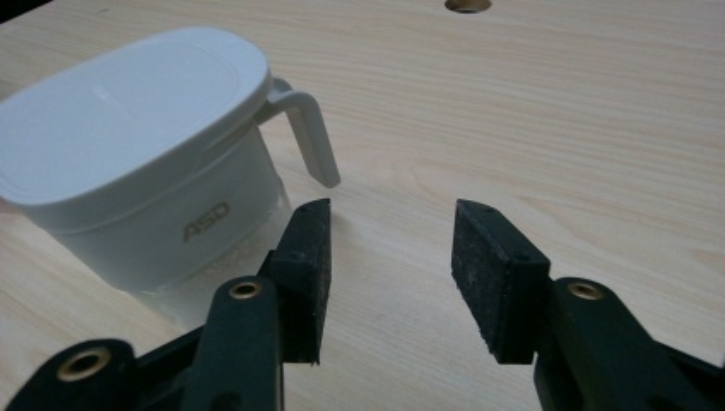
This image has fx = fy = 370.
Q1. How far back from point (561,300) is point (156,278) along the optical axis? No need to be exact. Say it as you would aloud.
A1. Two inches

Q2. Which one is closer to the lens, the white container at pixel (135,161) or point (601,192), in this image?
A2. The white container at pixel (135,161)

Q3. Estimate the camera's range to point (53,170). No need to be exact. Say it as you would aloud.
A3. Four inches

Q4. Verify: point (274,69) has smaller depth from the camera than point (561,319). True or false?
A4. False

Q5. What distance is point (395,249) from the camera at? No need to be exact. Say it as you would aloud.
A5. Eight inches

